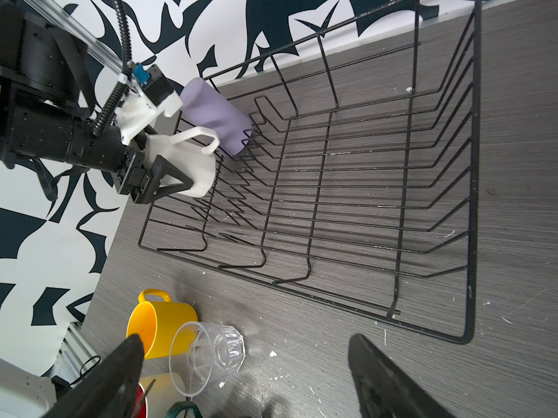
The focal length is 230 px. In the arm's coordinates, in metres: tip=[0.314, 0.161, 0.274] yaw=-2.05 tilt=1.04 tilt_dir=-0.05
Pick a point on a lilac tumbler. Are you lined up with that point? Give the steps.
Lilac tumbler: at (207, 108)
Where the gripper would land if it went straight down: (370, 336)
Error right in the image: about -0.158 m
Error up in the image: about 0.310 m
Image right, in the arm's axes = (cos(yaw), sin(yaw)) = (cos(-2.05), sin(-2.05)) = (-0.461, -0.887)
Image up, in the arm's axes = (-sin(yaw), cos(yaw)) = (0.887, -0.461)
Move = error right * image right + error up * image up = -0.158 * (-0.461, -0.887) + 0.310 * (0.887, -0.461) = (0.348, -0.003) m
New position = tip + move = (0.314, 0.161) + (0.348, -0.003) = (0.662, 0.158) m
Distance to move = sqrt(0.348^2 + (-0.003)^2) = 0.348 m
Lined up (within 0.02 m)? 0.348 >= 0.02, so no
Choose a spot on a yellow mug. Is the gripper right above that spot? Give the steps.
Yellow mug: at (158, 318)
Where the gripper would land if it went straight down: (370, 336)
Error right in the image: about -0.274 m
Error up in the image: about 0.018 m
Image right, in the arm's axes = (cos(yaw), sin(yaw)) = (cos(-2.05), sin(-2.05)) = (-0.461, -0.887)
Image up, in the arm's axes = (-sin(yaw), cos(yaw)) = (0.887, -0.461)
Move = error right * image right + error up * image up = -0.274 * (-0.461, -0.887) + 0.018 * (0.887, -0.461) = (0.142, 0.235) m
New position = tip + move = (0.314, 0.161) + (0.142, 0.235) = (0.456, 0.396) m
Distance to move = sqrt(0.142^2 + 0.235^2) = 0.275 m
Lined up (within 0.02 m)? 0.275 >= 0.02, so no
